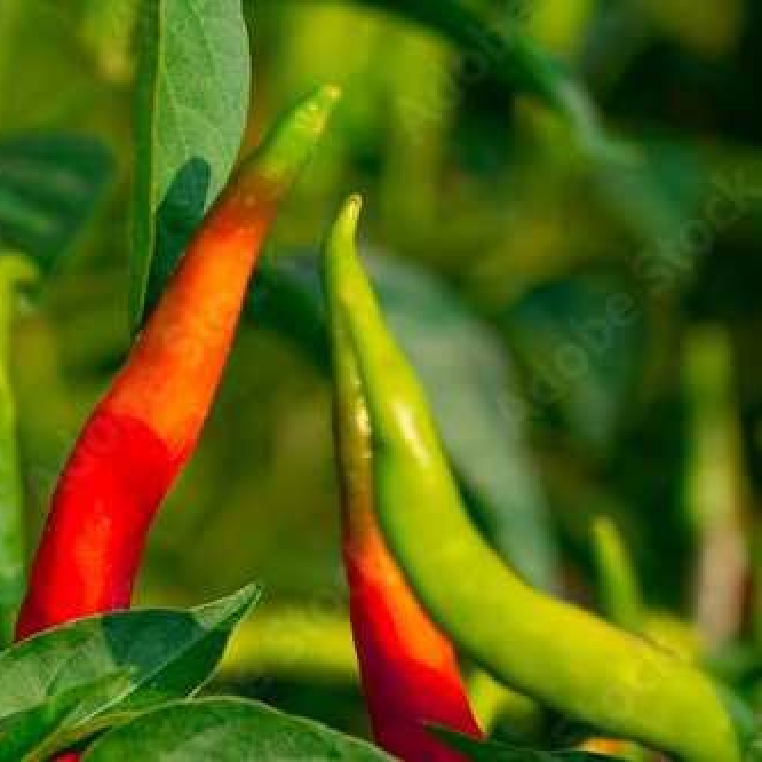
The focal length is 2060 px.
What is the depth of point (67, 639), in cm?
20.2
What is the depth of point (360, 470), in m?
0.208
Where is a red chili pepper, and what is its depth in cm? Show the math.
Pixel: (381, 582)
Edges: (330, 229), (422, 760)
Apparent size = √((422 - 330)² + (760 - 229)²) = 539 px
Actual size ≈ 5.6 cm
Depth = focal length × actual size / apparent size = 2060 × 5.6 / 539 = 21.4 cm
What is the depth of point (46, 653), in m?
0.202
